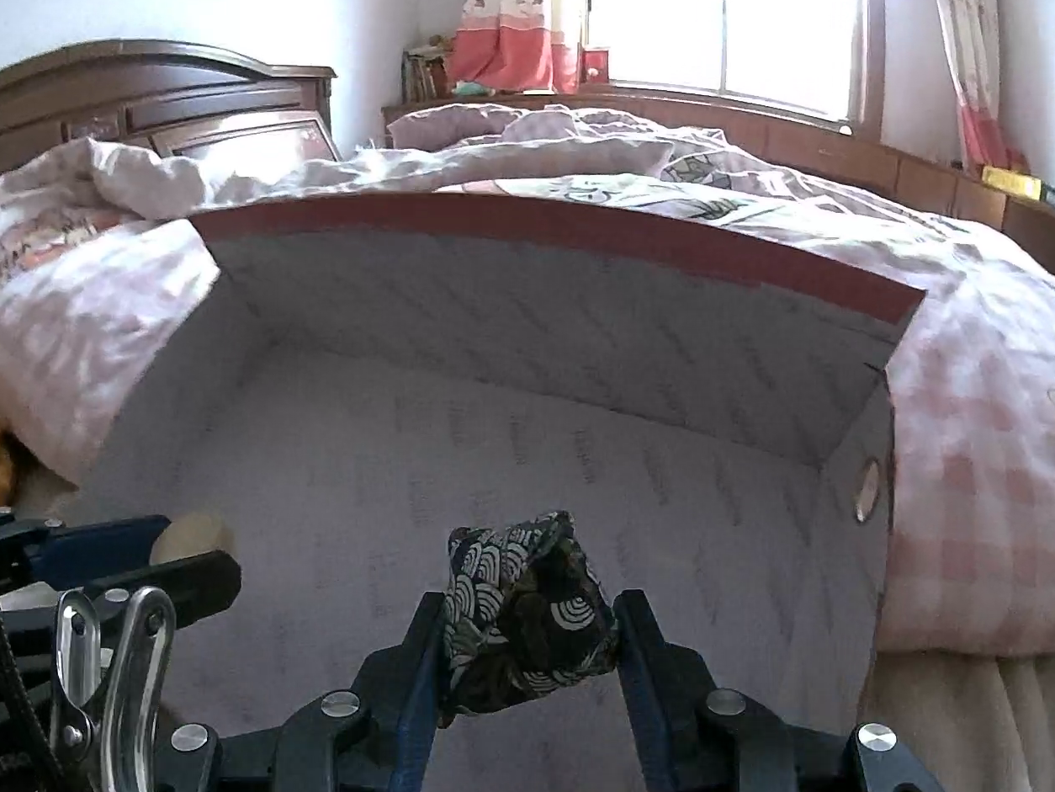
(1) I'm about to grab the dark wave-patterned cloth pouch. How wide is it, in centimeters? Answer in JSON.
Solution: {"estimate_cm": 3}
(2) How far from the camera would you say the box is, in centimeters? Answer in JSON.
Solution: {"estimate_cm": 18}
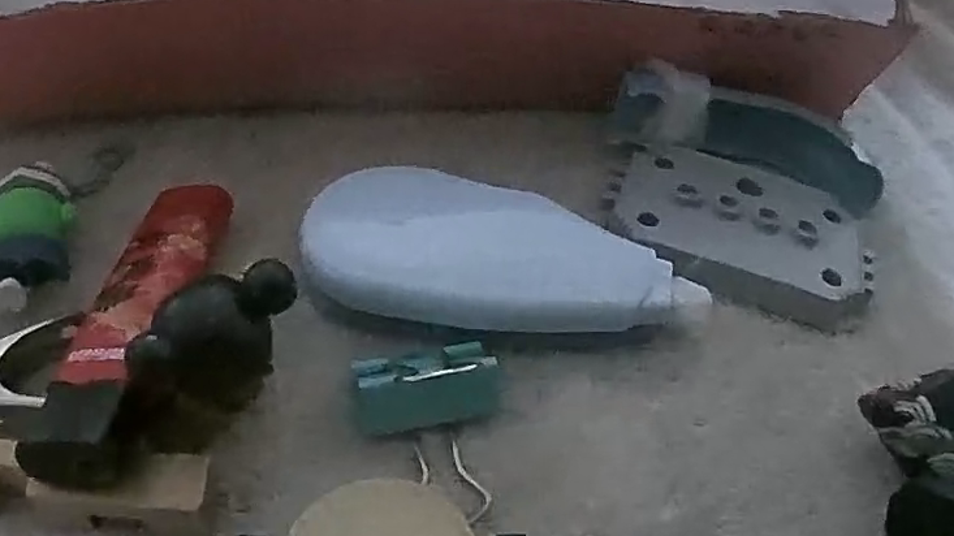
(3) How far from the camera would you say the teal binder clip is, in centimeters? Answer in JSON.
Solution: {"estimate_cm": 14}
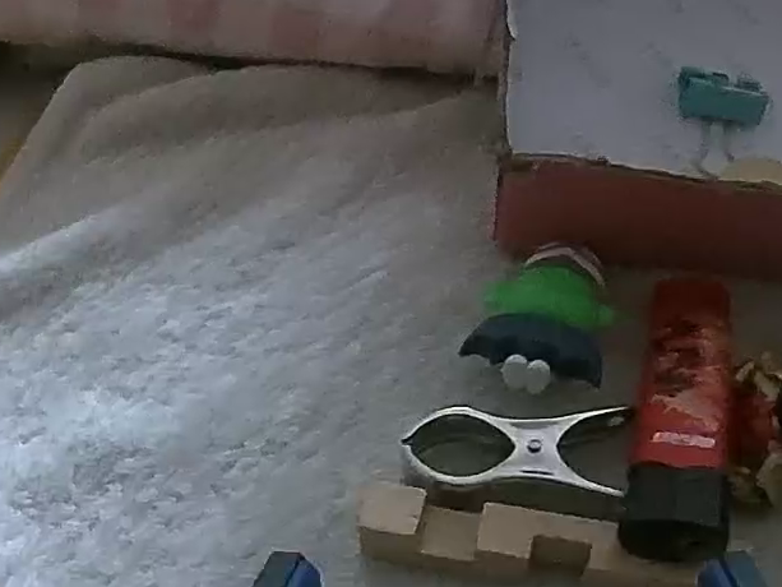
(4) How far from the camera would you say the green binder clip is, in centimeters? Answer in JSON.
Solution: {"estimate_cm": 22}
